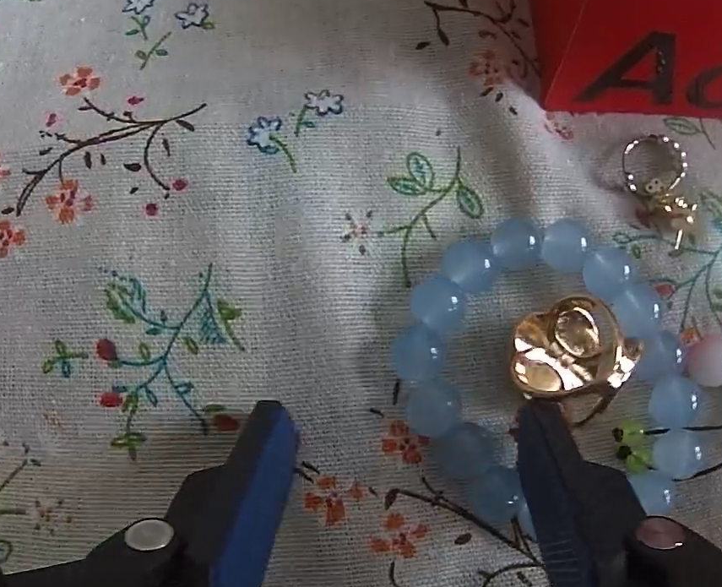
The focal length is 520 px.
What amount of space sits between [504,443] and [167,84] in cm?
11.4

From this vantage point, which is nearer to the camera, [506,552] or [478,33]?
[506,552]

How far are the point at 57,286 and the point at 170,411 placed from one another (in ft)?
0.126

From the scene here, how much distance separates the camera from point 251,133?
0.457ft

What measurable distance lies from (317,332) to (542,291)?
5.0 centimetres

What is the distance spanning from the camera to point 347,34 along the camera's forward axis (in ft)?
0.486

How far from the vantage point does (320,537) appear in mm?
117

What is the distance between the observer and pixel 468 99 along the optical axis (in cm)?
14.5

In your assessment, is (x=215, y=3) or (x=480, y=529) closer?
(x=480, y=529)

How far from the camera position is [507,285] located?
134 millimetres

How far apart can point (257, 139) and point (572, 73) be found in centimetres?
7.5

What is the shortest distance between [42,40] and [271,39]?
0.066 metres

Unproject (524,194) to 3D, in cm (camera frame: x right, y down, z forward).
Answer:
(3.8, -2.3, 13.9)

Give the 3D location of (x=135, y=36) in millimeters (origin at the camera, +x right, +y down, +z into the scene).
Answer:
(-61, -66, 146)

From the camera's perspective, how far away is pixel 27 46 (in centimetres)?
14.5

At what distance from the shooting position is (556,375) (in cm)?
12.3

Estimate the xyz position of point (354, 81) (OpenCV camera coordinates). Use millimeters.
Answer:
(-2, -51, 144)

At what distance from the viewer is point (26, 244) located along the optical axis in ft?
0.425

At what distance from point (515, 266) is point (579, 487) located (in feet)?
0.190

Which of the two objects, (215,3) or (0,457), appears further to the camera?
(215,3)

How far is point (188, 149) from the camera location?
137 millimetres
